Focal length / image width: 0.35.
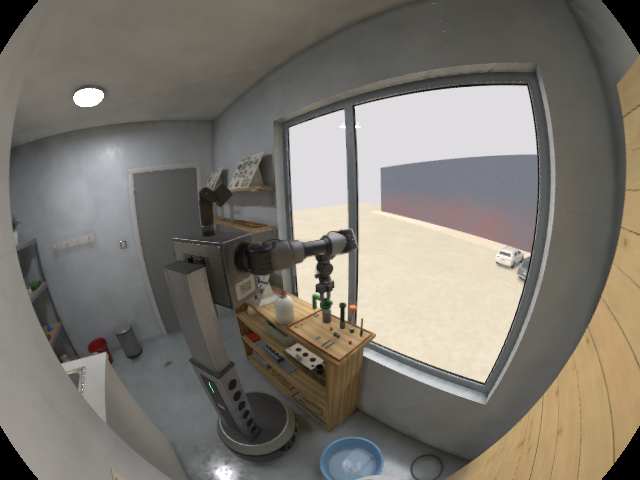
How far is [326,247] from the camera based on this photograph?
90.4 centimetres

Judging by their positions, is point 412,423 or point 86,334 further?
point 86,334

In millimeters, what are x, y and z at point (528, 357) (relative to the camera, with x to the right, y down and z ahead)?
(886, 499, 552)

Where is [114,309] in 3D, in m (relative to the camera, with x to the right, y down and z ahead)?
(-2.382, 0.806, 1.712)

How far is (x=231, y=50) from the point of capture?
3.217 feet

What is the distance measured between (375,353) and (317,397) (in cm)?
50.0

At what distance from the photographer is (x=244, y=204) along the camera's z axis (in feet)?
6.504

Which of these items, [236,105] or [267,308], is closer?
[267,308]

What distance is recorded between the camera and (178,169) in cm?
213.5

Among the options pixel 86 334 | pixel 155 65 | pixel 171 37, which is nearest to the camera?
pixel 171 37

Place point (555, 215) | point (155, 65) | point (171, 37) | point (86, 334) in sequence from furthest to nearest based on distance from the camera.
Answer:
point (86, 334), point (155, 65), point (171, 37), point (555, 215)

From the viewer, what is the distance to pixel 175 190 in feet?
7.075

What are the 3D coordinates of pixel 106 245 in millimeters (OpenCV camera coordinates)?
(-2314, 60, 1628)

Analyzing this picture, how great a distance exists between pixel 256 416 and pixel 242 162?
1946 mm

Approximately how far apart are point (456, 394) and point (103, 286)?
325.4cm

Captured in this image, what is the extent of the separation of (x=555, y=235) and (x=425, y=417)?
1234 mm

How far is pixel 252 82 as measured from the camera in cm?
150.6

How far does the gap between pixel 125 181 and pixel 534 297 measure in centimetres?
328.0

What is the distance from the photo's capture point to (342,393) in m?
1.175

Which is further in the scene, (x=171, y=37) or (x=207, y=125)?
(x=207, y=125)

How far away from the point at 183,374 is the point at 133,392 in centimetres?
60.2

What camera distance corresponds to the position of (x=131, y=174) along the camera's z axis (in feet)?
5.679

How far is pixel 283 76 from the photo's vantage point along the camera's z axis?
1284 mm
